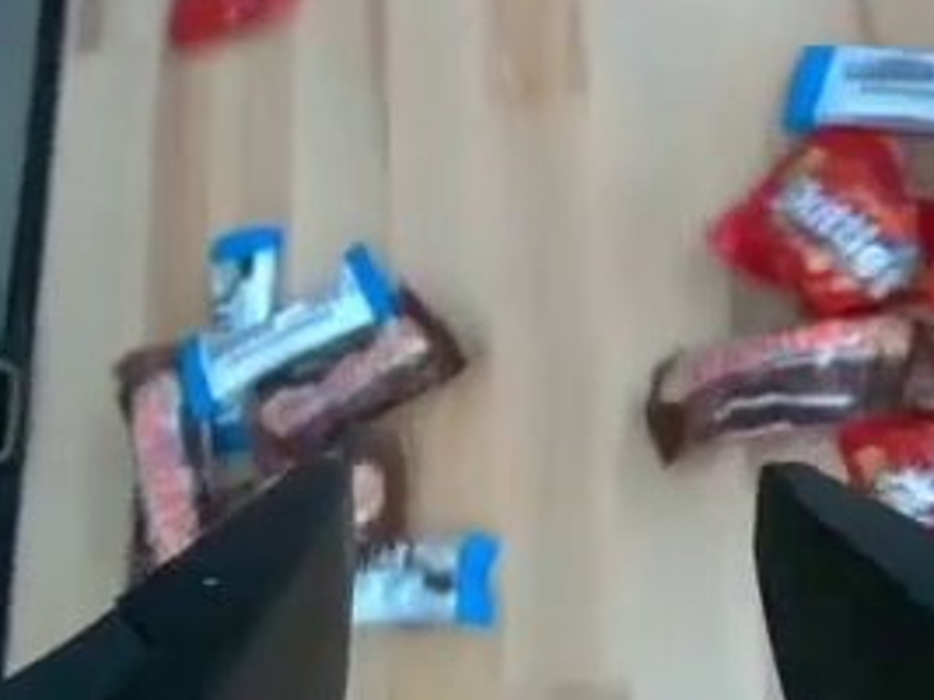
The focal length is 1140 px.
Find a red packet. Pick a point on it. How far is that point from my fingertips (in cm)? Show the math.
Where the fingertips would meet: at (589, 528), depth ≈ 10.9 cm
Red packet: at (820, 232), depth ≈ 35.7 cm
Ahead = object depth − fingertip depth = 35.7 − 10.9 = 24.8 cm
Right of the fingertips ≈ 9.7 cm
Down from the fingertips ≈ -5.0 cm
Straight-line distance = √(ahead² + right² + down²) = √(24.8² + 9.7² + (-5.0)²) = 27.1 cm
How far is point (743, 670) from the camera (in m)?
0.354
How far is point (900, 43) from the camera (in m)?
0.387
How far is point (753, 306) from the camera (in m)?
0.383
